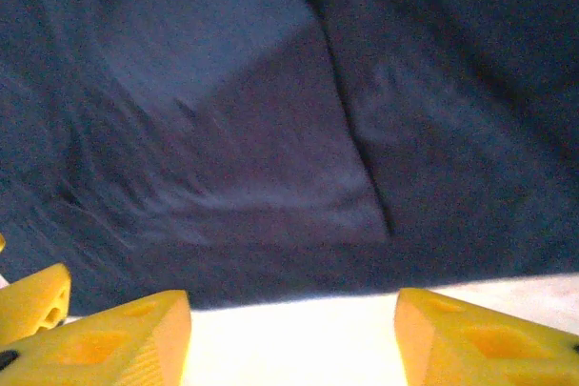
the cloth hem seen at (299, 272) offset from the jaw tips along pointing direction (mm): 99
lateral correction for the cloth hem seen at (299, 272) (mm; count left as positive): -6
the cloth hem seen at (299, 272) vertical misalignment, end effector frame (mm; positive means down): 76
